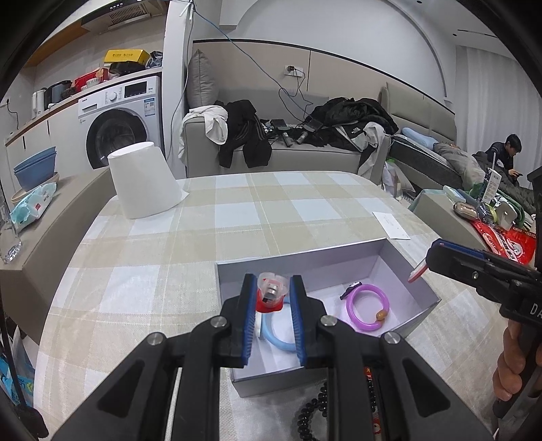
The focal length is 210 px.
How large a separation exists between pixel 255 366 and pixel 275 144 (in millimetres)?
1171

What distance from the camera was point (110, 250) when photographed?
0.806 ft

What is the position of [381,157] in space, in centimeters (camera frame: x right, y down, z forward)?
(76.5, -51.2, 124.4)

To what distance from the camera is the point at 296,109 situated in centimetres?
142.7

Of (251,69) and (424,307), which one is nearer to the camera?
(424,307)

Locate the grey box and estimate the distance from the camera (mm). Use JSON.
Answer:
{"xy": [400, 271], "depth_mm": 187}

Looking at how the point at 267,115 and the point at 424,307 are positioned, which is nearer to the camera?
the point at 424,307

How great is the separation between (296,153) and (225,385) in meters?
1.133

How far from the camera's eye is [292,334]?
178 mm

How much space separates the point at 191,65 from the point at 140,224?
119.9 centimetres

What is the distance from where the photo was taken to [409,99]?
161.2 cm

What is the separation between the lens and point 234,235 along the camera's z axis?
297mm

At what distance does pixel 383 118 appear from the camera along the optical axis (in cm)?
116.3

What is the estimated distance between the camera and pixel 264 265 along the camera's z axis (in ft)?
0.580

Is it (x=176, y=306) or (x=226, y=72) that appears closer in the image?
(x=176, y=306)

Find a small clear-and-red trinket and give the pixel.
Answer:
[271, 293]

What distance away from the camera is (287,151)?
1087 mm

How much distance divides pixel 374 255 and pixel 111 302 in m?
0.310

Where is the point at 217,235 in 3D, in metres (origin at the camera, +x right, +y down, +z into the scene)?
(-0.078, 0.006, 0.296)
